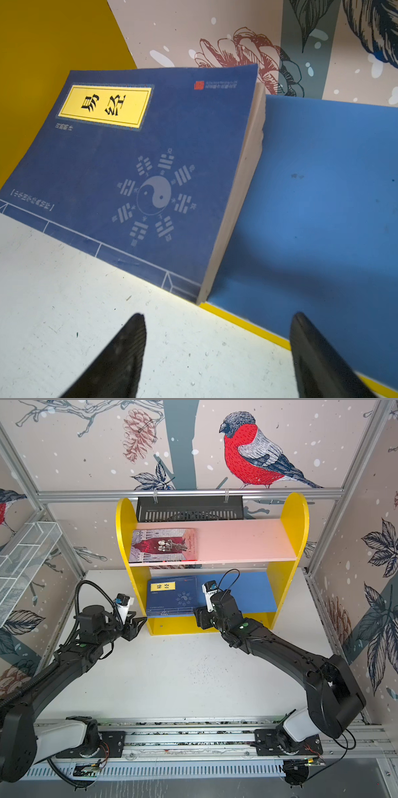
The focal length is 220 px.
<question>Please state the horizontal and vertical adjustment that aligns the gripper's axis with the bare blue board seen at [383, 206]. Give it in cm. Answer in JSON. Use signs: + is left and down.</question>
<answer>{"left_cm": -11.7, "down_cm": -1.1}</answer>
<question>How far away from the viewer does the bare blue board seen at [383, 206] sit (cm)? Answer in JSON.</question>
<answer>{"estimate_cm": 15.6}</answer>
